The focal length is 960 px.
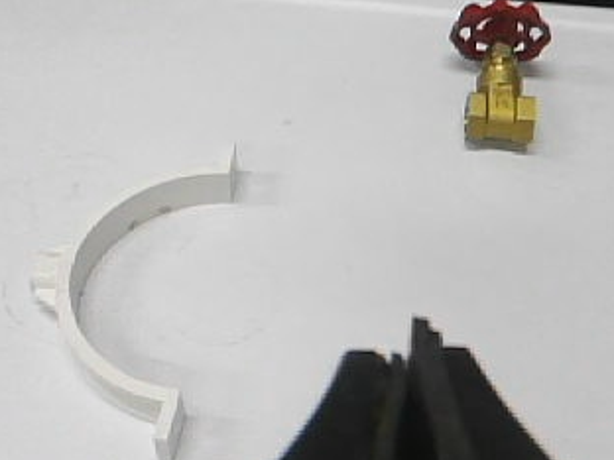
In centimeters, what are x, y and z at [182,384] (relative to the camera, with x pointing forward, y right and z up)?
(40.0, -5.0, -6.2)

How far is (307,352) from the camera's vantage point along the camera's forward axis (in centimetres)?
40.8

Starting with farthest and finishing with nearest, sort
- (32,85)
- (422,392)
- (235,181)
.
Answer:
(32,85), (235,181), (422,392)

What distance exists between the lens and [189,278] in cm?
43.3

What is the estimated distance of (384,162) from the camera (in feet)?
1.556

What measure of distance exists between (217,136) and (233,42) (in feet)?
0.237

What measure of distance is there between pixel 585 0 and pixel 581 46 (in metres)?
0.044

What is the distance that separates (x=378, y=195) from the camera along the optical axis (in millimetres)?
461

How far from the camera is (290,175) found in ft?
1.542

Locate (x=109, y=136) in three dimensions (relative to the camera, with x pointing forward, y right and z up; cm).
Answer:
(48.7, -9.7, 4.6)

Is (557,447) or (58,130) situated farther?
(58,130)

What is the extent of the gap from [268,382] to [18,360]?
10.1cm

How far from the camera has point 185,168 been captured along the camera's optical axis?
0.468 metres

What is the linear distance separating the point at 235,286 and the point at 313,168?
77mm

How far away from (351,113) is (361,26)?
2.76 inches

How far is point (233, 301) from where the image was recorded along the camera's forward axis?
42.5cm

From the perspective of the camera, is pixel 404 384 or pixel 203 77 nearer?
pixel 404 384

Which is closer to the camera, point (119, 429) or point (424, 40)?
point (119, 429)

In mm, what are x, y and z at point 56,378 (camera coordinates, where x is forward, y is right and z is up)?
(403, -99, -59)

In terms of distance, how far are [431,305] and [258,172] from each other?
4.39 inches

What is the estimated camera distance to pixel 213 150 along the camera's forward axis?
18.86 inches

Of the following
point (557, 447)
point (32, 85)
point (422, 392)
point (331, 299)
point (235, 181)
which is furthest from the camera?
point (32, 85)

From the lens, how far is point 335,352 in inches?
16.05
